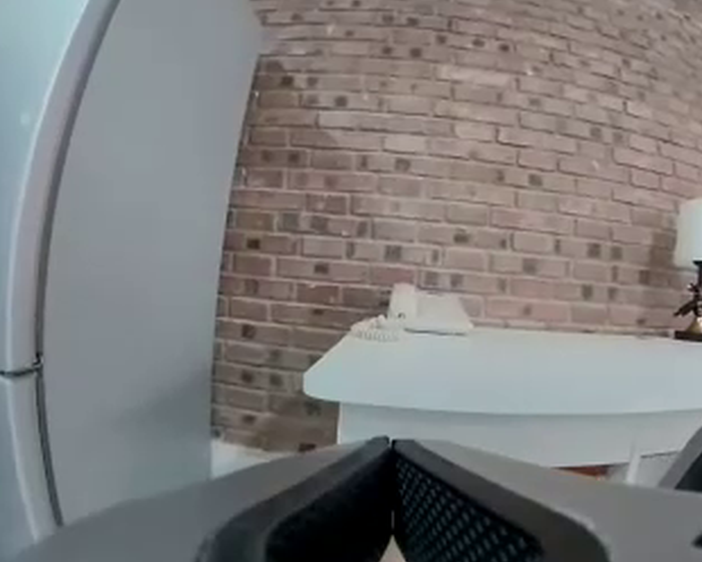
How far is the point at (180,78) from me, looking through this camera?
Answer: The point at (180,78) sits 535 mm from the camera.
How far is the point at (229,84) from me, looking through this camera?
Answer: The point at (229,84) sits 716 mm from the camera.
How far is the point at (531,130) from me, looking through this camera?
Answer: The point at (531,130) sits 815 mm from the camera.
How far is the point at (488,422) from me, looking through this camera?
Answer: The point at (488,422) sits 289 mm from the camera.
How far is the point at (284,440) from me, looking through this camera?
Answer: The point at (284,440) sits 863 mm from the camera.
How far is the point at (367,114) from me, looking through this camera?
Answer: The point at (367,114) sits 861 mm from the camera.
